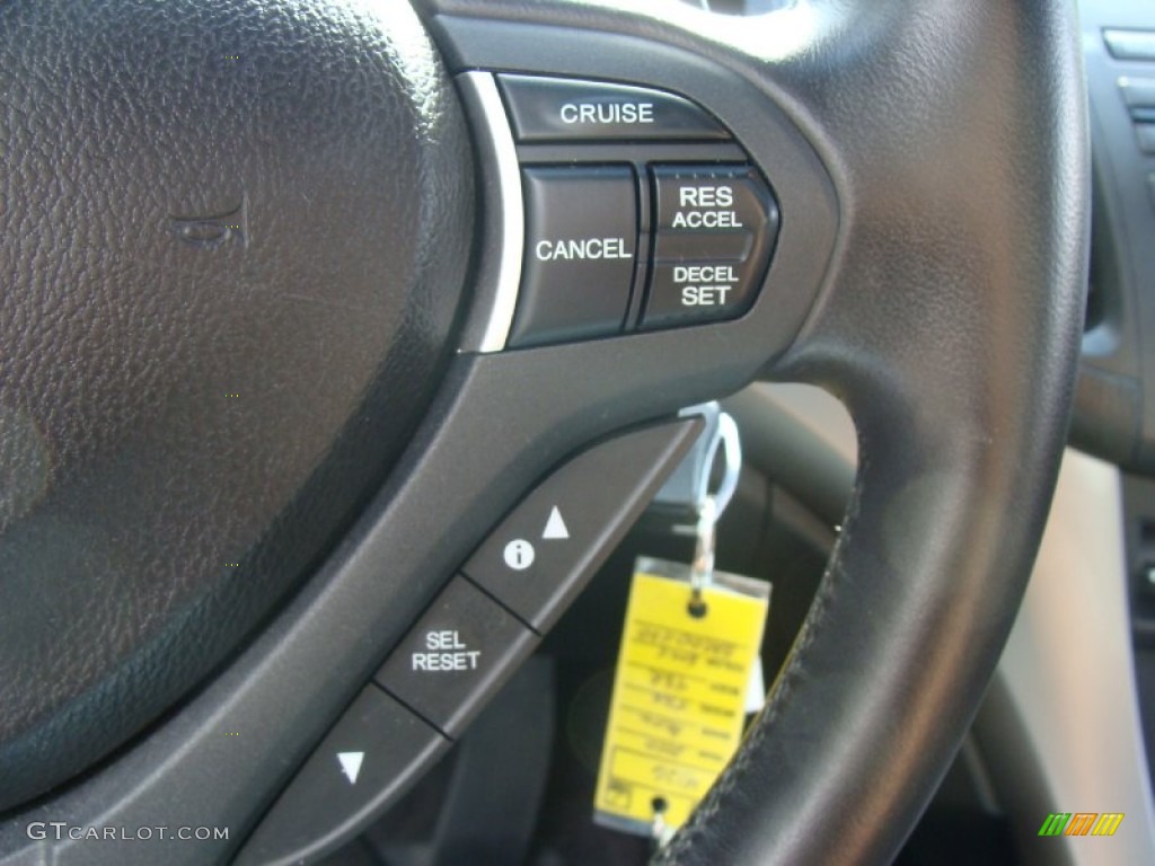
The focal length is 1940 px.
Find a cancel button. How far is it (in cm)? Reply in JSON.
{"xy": [576, 253], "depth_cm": 30.7}
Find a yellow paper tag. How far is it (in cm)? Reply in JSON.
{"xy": [677, 694], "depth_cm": 37.4}
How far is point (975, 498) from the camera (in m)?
0.31
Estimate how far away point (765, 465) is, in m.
0.42
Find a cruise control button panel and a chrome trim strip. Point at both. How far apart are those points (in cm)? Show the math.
Cruise control button panel: at (628, 212), depth: about 30.8 cm
Chrome trim strip: at (508, 210), depth: about 30.8 cm
Gap in the image plane: about 1.9 cm
Depth gap = 30.8 - 30.8 = 0.0 cm
Distance = sqrt(gap in the image plane^2 + depth gap^2) = sqrt(1.9^2 + 0.0^2) = 1.9 cm
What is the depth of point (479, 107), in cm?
30.9
